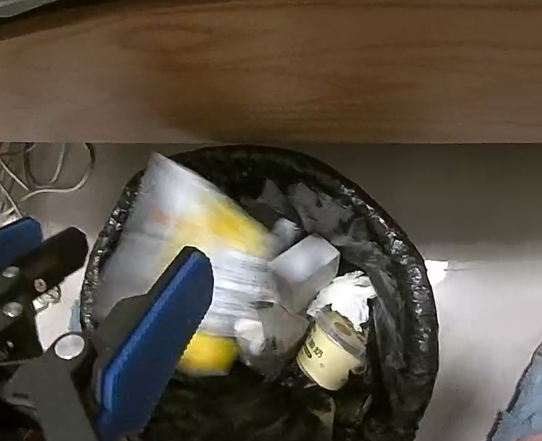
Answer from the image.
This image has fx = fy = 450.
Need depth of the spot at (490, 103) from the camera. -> 22.9 centimeters
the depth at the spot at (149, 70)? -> 24.8 centimeters
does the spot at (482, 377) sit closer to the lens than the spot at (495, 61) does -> no
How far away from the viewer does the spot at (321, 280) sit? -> 48.9 centimeters
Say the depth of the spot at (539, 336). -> 46.6 centimeters
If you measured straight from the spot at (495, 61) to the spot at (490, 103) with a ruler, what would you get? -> 4.8 centimeters
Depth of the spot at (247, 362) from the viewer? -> 51.7 centimeters
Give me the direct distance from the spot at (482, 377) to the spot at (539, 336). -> 8.7 centimeters
